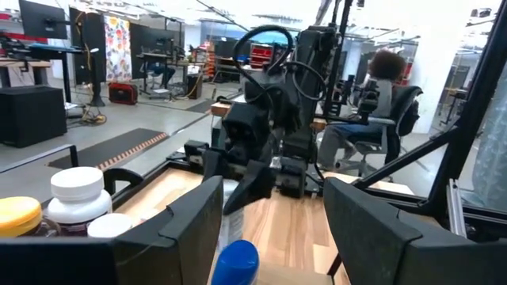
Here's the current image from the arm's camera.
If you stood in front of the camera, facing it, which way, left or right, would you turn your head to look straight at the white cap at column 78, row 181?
right
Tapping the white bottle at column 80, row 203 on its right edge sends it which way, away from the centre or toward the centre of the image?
away from the centre
